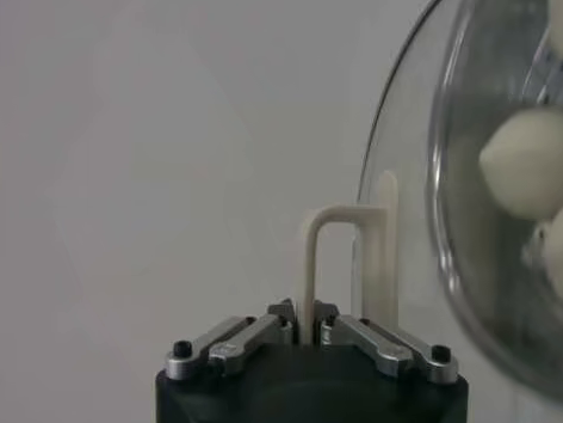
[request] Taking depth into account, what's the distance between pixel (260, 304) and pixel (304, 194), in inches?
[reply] 6.1 in.
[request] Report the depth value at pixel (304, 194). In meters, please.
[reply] 0.531 m.
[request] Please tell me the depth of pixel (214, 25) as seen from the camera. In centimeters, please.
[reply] 52.7 cm.
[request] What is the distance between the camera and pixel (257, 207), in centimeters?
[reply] 52.5 cm.
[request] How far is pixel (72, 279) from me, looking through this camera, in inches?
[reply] 19.4 in.
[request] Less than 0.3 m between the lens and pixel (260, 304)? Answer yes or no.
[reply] No.
